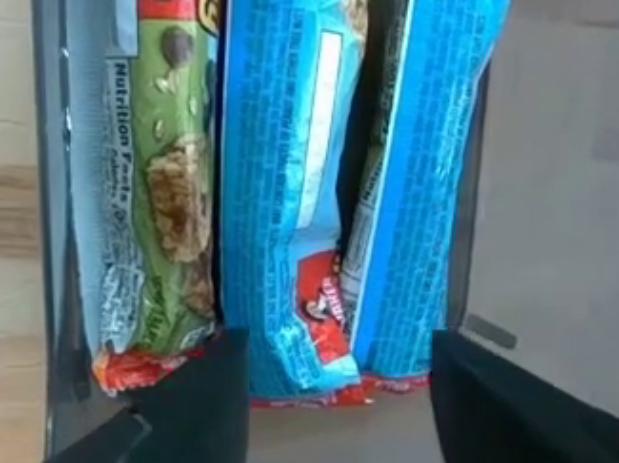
what correction lines the end effector up with the red-and-green bar seen at (147, 147)? horizontal and vertical
1.6 inches to the left, then 1.2 inches up
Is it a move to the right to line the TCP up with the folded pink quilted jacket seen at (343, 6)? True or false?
The camera can't see the folded pink quilted jacket from here.
